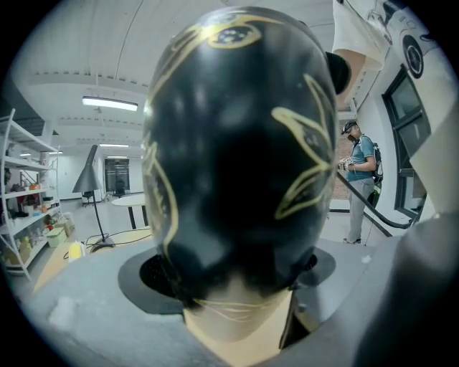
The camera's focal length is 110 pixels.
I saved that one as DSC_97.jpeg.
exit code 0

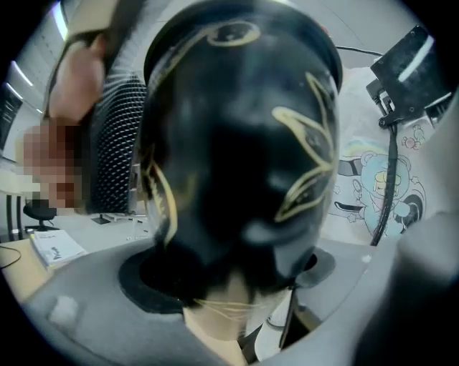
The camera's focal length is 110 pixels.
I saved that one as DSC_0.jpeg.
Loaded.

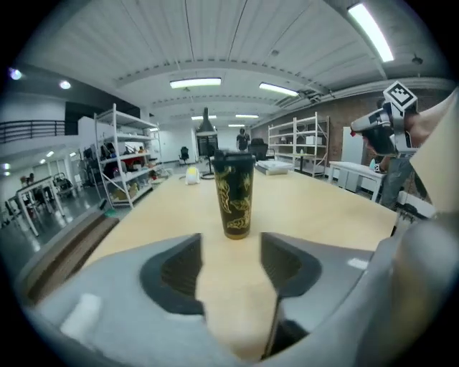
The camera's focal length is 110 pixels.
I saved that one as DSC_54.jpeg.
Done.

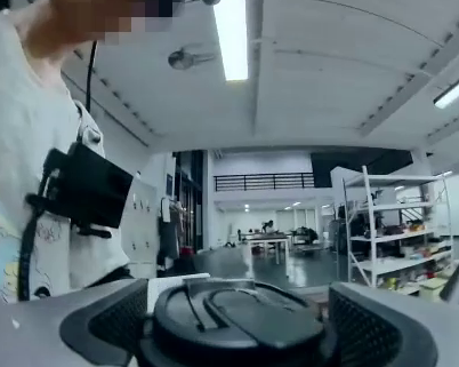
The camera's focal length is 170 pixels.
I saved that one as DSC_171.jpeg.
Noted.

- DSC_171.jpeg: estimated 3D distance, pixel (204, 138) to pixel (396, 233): 3.28 metres
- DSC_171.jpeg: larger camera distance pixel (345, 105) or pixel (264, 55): Pixel (345, 105)
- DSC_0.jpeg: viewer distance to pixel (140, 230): 1.98 metres
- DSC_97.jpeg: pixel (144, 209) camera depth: 1.35 metres
